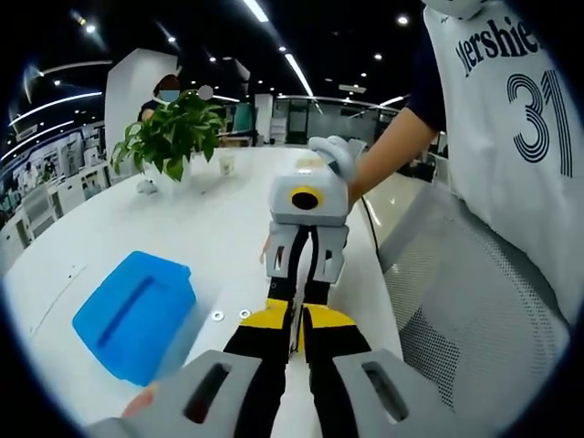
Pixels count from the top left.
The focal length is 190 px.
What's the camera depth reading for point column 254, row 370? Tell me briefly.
That's 1.9 inches.
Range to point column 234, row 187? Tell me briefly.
Roughly 25.1 inches.
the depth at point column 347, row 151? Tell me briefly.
I'd estimate 6.6 inches.
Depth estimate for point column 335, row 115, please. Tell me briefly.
Roughly 208.0 inches.
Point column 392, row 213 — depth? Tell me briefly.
About 96.1 inches.
